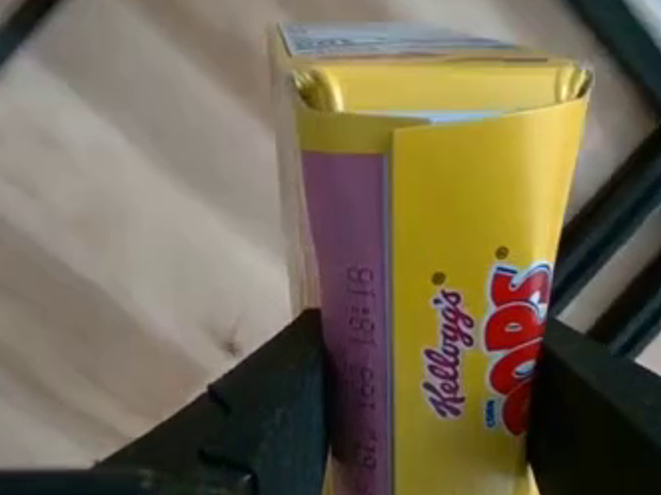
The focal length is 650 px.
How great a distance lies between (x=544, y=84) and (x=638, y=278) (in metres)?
0.299

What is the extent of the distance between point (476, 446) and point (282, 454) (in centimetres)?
3.1

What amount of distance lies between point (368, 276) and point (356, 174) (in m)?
0.013

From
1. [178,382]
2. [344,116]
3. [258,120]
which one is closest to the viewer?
[344,116]

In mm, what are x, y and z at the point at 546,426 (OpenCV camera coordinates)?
(29, 24, 87)

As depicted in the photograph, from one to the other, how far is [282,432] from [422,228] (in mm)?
29

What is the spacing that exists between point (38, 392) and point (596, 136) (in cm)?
29.6

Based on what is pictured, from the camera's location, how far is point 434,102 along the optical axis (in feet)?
0.252

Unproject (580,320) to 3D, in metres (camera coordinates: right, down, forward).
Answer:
(0.133, 0.039, 0.340)

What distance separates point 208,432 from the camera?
67 mm

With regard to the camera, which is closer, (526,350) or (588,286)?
(526,350)

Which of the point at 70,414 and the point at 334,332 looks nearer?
the point at 334,332

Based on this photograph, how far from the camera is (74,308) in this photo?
296 mm

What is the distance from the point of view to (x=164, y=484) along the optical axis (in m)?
0.042

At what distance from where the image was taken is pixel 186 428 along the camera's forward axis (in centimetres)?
6.8

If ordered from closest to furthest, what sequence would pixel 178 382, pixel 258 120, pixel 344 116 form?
pixel 344 116, pixel 258 120, pixel 178 382

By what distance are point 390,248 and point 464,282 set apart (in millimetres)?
11

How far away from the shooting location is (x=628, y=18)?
0.296m

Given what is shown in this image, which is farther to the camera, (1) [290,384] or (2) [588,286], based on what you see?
(2) [588,286]

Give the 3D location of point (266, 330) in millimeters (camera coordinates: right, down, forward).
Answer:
(-30, 40, 317)

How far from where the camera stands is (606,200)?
12.82 inches

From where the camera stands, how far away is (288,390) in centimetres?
7.6

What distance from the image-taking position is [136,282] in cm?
29.9
